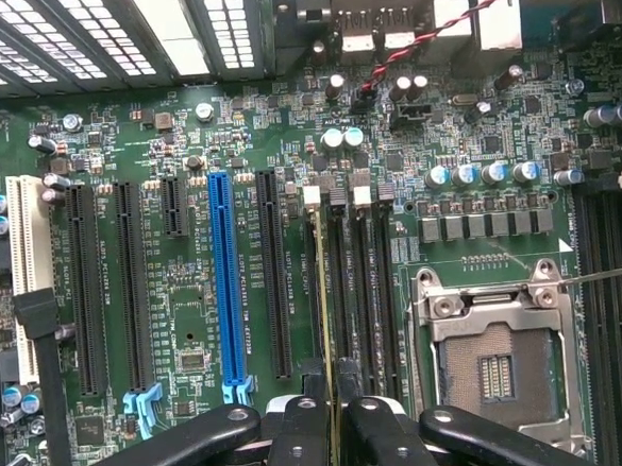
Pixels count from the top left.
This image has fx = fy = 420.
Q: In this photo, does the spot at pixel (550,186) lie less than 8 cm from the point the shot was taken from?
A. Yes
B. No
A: B
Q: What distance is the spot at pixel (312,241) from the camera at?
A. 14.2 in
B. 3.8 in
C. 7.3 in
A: C
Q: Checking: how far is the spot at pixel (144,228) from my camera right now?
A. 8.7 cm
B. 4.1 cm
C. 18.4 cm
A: C
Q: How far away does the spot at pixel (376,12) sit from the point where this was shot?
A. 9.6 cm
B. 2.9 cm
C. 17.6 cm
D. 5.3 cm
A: C
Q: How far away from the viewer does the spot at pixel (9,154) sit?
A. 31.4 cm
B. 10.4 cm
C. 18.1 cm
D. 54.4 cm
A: C
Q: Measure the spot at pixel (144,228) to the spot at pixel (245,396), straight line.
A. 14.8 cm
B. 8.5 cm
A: B
